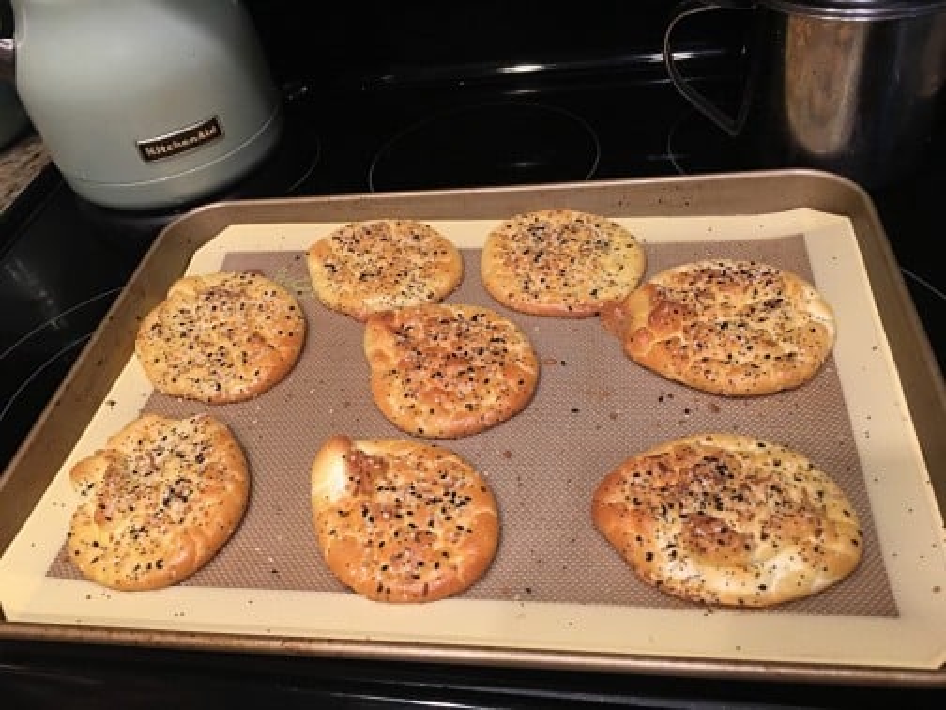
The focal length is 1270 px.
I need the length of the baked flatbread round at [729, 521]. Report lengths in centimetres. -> 13.6 cm
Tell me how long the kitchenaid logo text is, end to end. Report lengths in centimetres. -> 5.3 cm
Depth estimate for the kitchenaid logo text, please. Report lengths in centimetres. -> 78.6 cm
